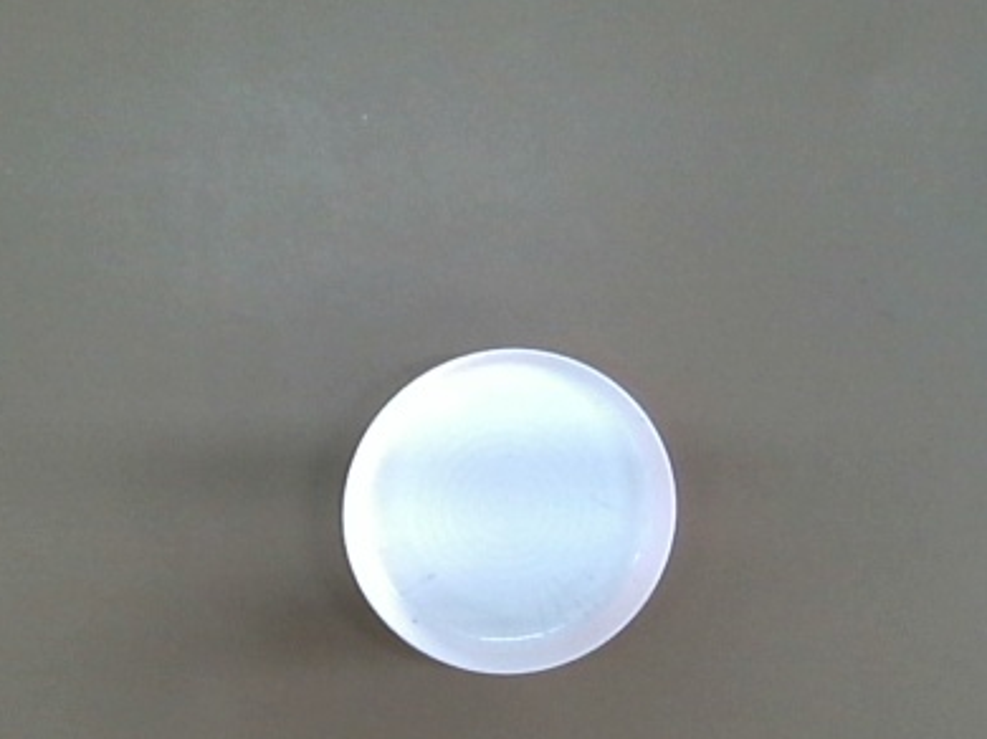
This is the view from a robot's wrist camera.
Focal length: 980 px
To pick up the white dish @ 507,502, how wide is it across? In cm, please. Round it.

18 cm

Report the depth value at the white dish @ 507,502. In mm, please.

560 mm

